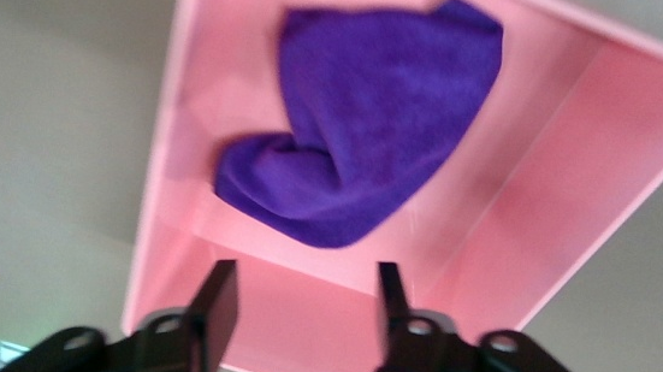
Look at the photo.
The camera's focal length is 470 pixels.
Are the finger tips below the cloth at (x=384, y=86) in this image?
yes
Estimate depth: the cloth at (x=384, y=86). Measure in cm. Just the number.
29.5
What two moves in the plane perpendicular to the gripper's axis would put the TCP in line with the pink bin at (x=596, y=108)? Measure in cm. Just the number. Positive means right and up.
(16.8, 5.1)
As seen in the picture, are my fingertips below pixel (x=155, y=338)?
no
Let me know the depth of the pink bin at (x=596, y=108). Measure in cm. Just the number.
28.2
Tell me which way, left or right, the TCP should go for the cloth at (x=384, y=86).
right
